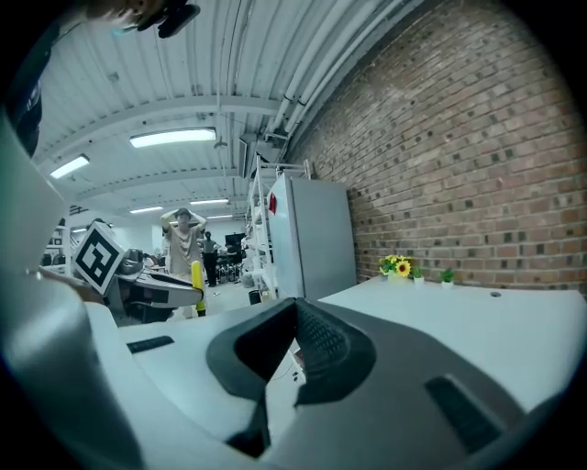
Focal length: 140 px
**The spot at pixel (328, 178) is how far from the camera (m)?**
Looks like 1.324m.

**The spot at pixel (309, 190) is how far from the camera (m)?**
Looks like 0.911m.

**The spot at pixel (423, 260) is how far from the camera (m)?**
Looks like 0.619m.

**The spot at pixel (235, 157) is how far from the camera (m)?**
Looks like 2.482m.

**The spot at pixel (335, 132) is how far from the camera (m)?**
Looks like 1.123m.

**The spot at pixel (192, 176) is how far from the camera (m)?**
Looks like 2.558m.

